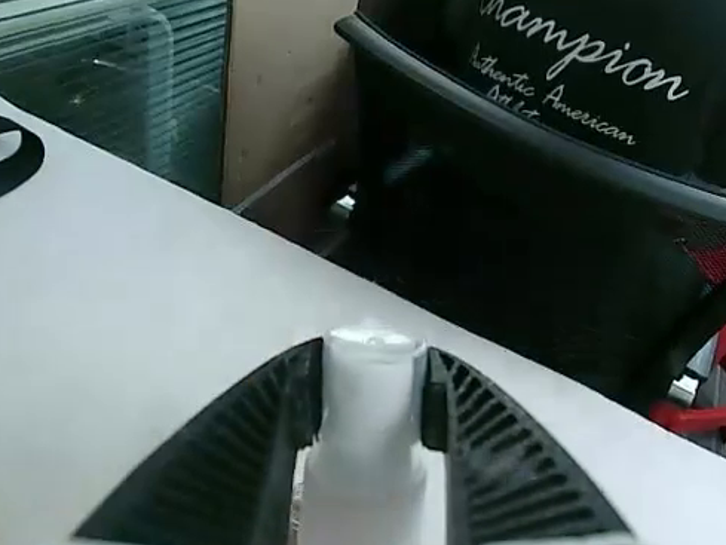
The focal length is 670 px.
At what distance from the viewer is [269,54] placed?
1250mm

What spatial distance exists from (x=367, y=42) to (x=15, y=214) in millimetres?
359

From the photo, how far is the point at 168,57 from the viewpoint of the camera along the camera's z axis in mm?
1100

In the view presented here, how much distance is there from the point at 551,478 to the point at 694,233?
0.571 meters

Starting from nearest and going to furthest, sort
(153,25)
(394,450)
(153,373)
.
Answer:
(394,450) → (153,373) → (153,25)

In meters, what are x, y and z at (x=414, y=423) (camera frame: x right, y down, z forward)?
(0.010, 0.030, 0.133)

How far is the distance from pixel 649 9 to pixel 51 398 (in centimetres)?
65.7

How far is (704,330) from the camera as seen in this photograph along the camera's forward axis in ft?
2.194

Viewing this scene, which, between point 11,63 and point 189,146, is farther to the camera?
point 189,146

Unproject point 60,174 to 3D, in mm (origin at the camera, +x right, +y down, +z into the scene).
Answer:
(-288, -94, 657)

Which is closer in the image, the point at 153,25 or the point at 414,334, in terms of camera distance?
the point at 414,334

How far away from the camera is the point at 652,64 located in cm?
68.9

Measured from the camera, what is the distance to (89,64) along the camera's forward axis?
3.248ft

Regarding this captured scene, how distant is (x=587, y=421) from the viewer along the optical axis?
1.776 ft

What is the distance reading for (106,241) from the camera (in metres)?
0.603

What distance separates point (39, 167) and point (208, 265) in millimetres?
204

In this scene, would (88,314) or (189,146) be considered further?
(189,146)

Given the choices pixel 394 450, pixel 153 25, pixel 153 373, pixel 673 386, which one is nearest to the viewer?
pixel 394 450

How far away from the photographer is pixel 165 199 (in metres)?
0.657

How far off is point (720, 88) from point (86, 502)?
687mm

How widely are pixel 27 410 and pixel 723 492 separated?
517 mm

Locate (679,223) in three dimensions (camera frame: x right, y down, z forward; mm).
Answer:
(286, -44, 591)

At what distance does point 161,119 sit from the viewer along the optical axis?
3.803 ft
